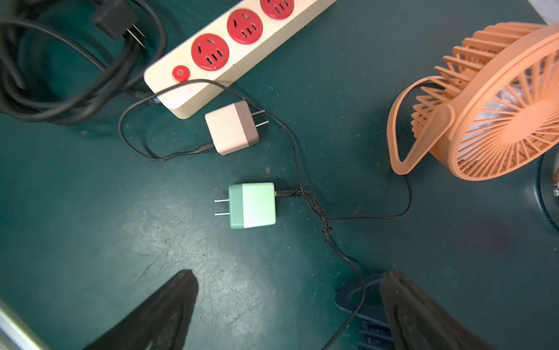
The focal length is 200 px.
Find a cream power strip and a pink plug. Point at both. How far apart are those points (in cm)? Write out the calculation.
Cream power strip: at (242, 36), depth ≈ 20.9 cm
Pink plug: at (231, 129), depth ≈ 19.7 cm
Gap across the image ≈ 9.5 cm
Depth gap = 20.9 - 19.7 = 1.2 cm
Total distance = √(gap across the image² + depth gap²) = √(9.5² + 1.2²) = 9.6 cm
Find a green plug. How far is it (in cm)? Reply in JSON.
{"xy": [252, 205], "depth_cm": 19.6}
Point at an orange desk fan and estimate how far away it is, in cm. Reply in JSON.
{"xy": [498, 99], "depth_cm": 15.0}
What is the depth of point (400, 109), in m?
0.264
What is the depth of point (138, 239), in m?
0.206
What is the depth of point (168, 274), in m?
0.207
